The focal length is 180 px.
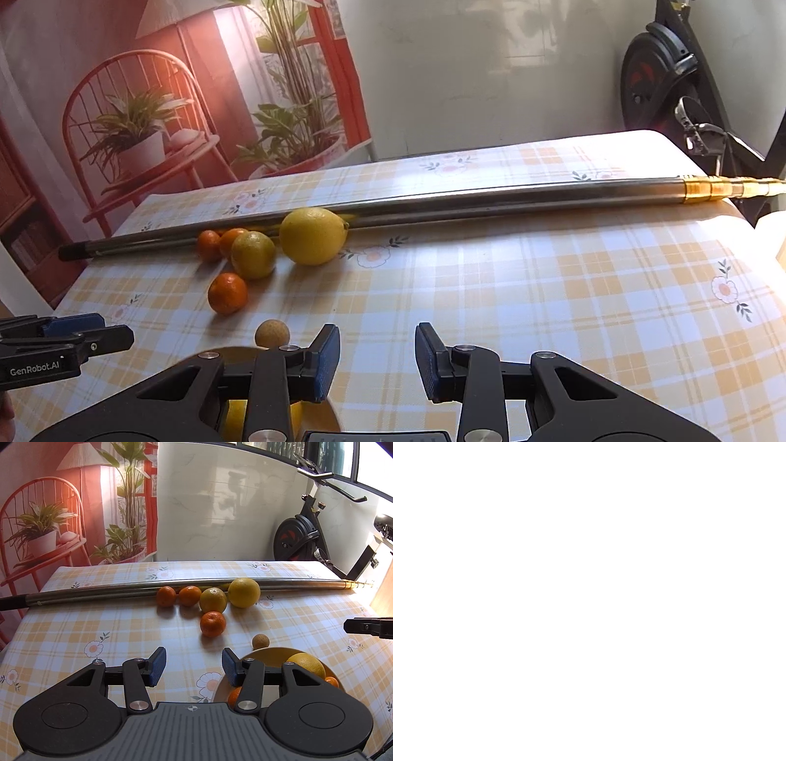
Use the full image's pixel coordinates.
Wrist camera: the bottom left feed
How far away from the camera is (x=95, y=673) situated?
80mm

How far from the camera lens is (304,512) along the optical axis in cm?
100.4

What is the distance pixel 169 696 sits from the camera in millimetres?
202

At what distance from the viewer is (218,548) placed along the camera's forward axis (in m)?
1.494

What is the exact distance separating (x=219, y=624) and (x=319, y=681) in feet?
0.658

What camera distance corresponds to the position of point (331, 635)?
288mm

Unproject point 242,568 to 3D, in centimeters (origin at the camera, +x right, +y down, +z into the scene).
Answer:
(13.0, -10.5, 46.5)

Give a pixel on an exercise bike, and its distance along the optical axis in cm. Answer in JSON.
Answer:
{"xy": [302, 537], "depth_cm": 102.7}

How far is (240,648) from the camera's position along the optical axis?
266mm

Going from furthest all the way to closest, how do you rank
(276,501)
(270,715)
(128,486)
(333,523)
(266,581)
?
1. (276,501)
2. (333,523)
3. (128,486)
4. (266,581)
5. (270,715)

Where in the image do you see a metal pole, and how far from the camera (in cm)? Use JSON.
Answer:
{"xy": [98, 596], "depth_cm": 31.6}

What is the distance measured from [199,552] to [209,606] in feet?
4.196

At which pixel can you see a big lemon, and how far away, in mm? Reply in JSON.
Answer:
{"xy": [244, 592], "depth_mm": 308}

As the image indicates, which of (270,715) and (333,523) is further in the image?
(333,523)

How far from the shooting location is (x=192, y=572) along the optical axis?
42.6cm

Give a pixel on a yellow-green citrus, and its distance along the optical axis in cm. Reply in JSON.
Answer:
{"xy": [212, 600], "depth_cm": 29.4}

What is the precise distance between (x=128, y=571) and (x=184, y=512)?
1.034 meters

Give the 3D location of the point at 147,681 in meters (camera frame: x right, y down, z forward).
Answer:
(-0.025, 0.039, 0.091)

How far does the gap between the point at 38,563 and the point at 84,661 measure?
2.166 ft

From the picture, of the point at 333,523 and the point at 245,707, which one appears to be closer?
the point at 245,707

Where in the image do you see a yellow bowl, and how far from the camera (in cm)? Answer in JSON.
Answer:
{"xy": [270, 658], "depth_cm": 23.0}

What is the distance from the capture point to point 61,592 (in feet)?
0.982

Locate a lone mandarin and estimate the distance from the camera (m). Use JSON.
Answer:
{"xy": [212, 624], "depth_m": 0.262}
